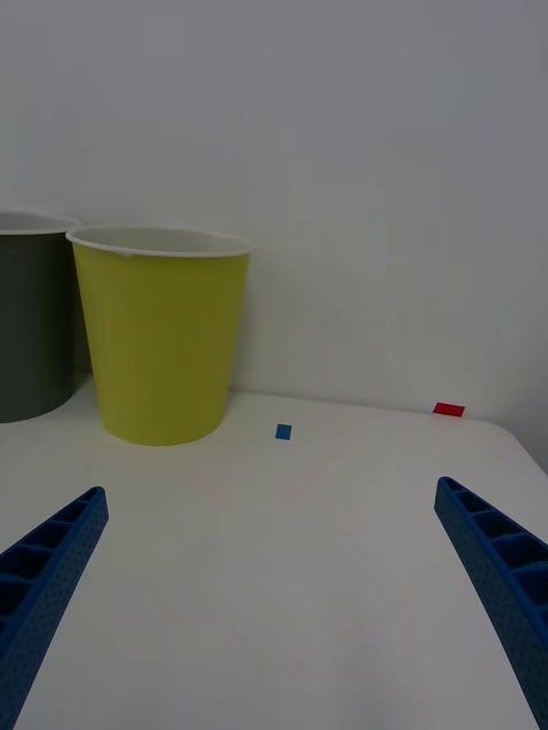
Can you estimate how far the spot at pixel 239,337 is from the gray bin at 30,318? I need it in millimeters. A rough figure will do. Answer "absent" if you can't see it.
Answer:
about 268 mm
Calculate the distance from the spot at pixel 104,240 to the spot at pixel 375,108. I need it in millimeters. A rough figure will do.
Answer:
about 356 mm
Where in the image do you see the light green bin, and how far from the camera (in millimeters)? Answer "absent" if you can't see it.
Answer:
160,335, 465 mm
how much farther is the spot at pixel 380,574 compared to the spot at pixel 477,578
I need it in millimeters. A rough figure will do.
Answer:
about 251 mm
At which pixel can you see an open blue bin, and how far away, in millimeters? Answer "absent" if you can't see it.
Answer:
absent
